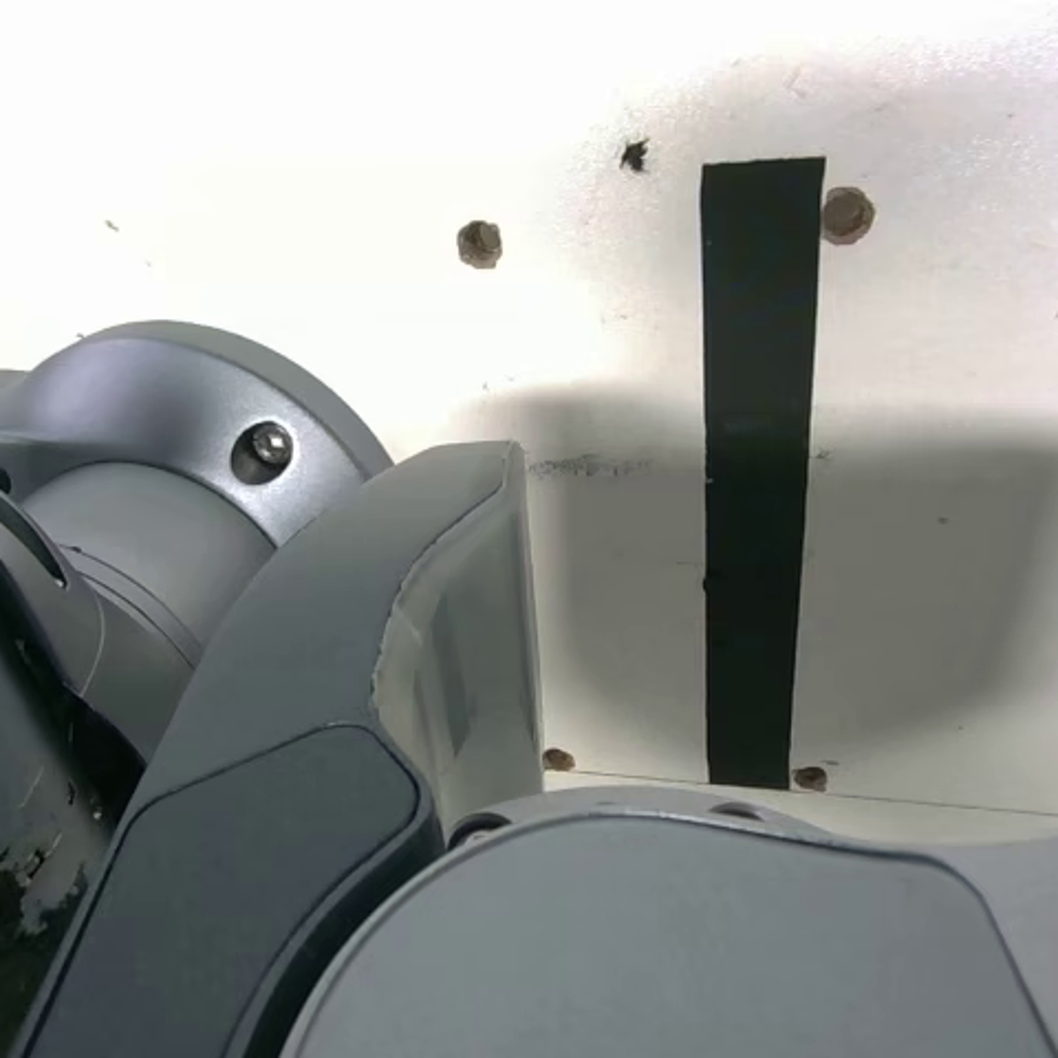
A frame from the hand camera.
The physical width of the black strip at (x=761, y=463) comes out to 0.020 m.
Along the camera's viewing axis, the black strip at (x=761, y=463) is 0.172 m out.
